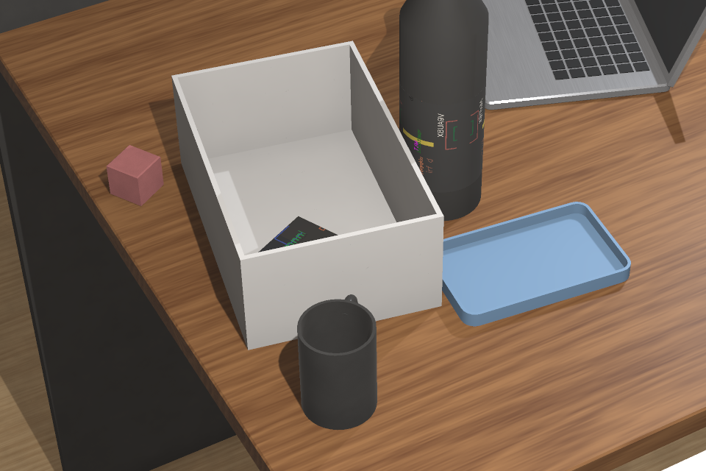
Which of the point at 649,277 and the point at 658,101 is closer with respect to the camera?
the point at 649,277

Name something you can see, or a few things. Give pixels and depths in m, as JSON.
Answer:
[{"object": "mug", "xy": [337, 377], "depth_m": 1.532}, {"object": "block", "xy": [134, 175], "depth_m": 1.794}]

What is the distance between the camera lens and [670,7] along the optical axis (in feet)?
6.443

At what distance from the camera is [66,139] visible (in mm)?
1907

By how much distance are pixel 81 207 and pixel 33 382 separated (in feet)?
2.077

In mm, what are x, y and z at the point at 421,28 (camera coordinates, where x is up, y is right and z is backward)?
(200, 66, -1641)

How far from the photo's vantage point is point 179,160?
1876 mm

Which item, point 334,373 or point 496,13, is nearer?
point 334,373

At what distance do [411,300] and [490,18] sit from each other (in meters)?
0.500

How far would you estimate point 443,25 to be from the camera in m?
1.634

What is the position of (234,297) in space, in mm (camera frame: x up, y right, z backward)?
(-61, -116, -1670)

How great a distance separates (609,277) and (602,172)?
180 millimetres

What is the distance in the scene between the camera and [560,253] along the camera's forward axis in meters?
1.749

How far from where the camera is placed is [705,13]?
74.23 inches

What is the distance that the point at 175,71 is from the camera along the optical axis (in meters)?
1.998

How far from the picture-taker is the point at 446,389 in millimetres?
1615

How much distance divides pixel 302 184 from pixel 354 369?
358 mm

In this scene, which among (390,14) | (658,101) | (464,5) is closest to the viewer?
(464,5)
